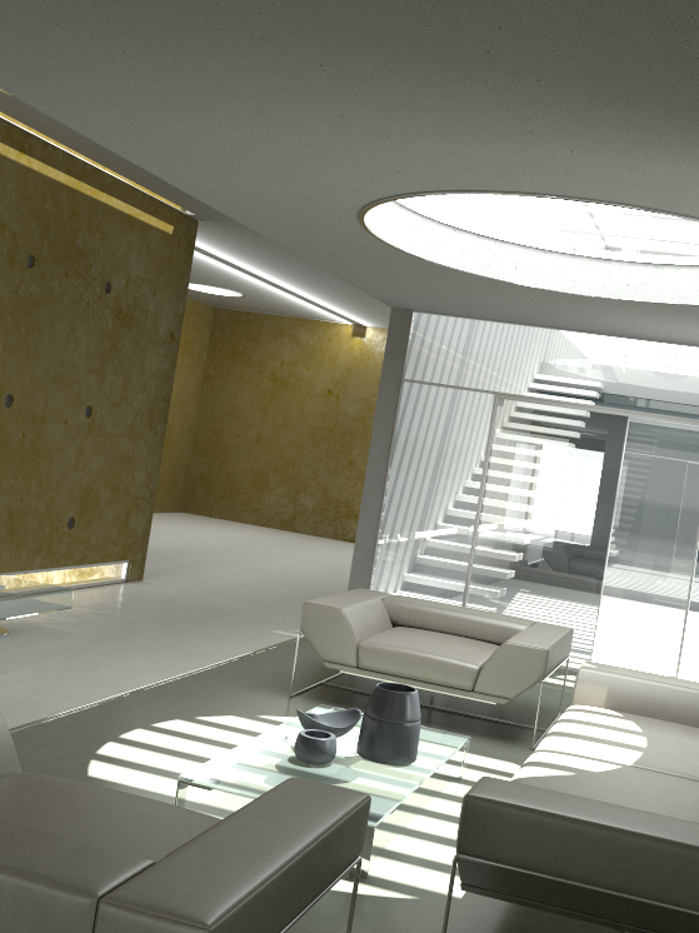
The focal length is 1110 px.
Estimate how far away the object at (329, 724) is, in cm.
503.2
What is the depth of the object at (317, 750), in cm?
463.6
